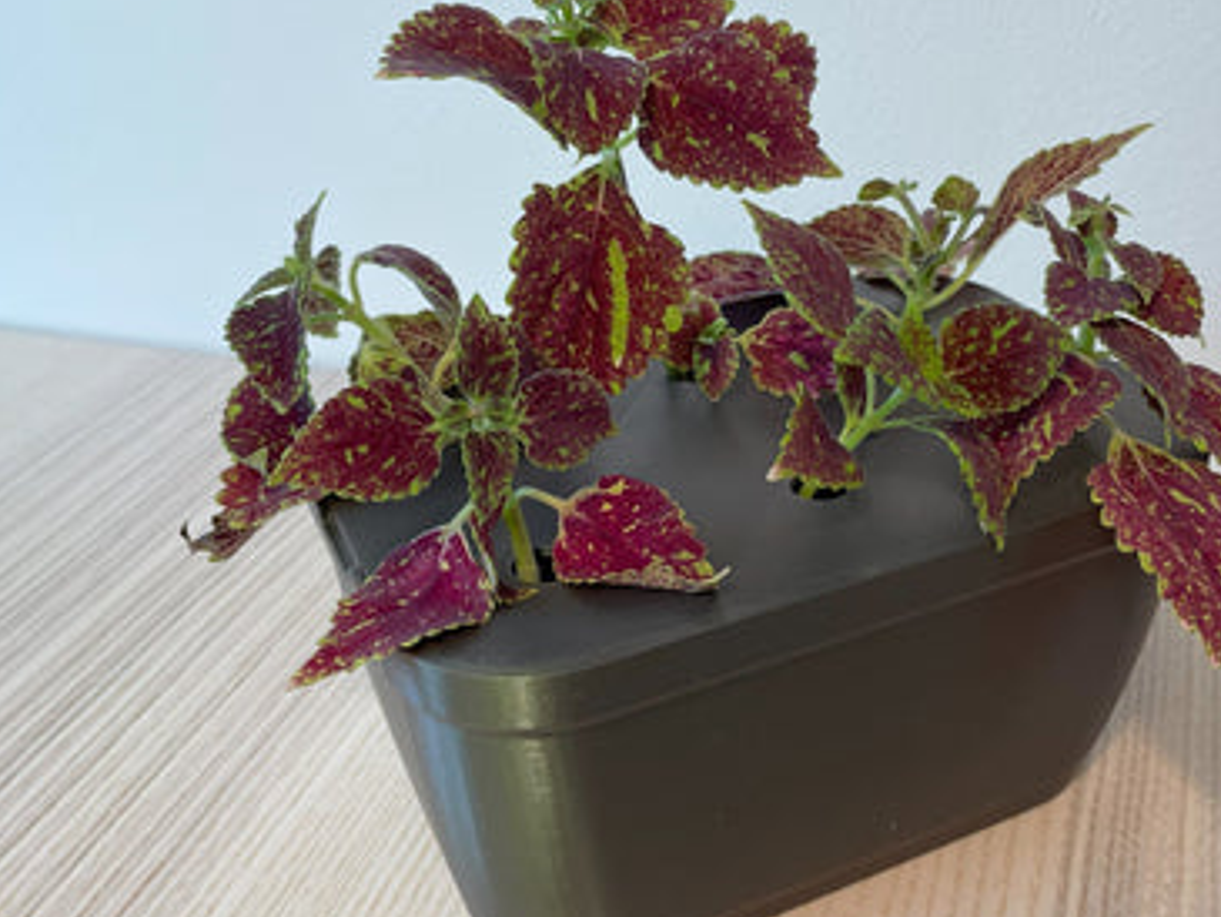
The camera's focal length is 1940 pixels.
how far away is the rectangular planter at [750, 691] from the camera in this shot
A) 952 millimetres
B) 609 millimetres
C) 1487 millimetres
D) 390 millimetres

D) 390 millimetres

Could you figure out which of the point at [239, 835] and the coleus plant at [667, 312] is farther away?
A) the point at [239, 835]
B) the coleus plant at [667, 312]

A) the point at [239, 835]

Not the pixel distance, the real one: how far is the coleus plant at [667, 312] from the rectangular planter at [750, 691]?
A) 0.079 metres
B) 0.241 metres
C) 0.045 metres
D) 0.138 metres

A) 0.079 metres

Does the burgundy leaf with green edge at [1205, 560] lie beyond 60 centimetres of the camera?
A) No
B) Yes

A) No

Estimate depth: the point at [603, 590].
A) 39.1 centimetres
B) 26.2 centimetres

A) 39.1 centimetres

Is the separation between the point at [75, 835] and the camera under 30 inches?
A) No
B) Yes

B) Yes

